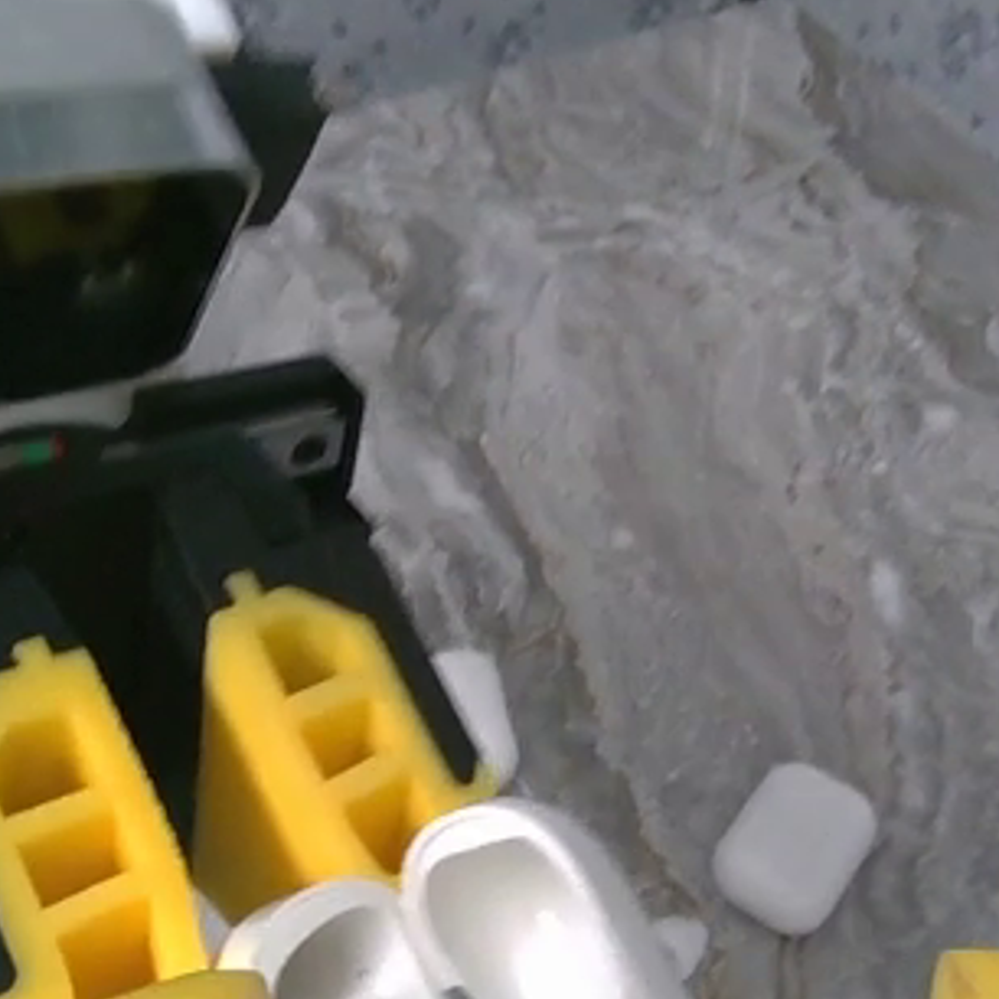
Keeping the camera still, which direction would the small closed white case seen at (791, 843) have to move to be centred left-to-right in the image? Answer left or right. Left.
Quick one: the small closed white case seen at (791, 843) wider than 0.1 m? No.
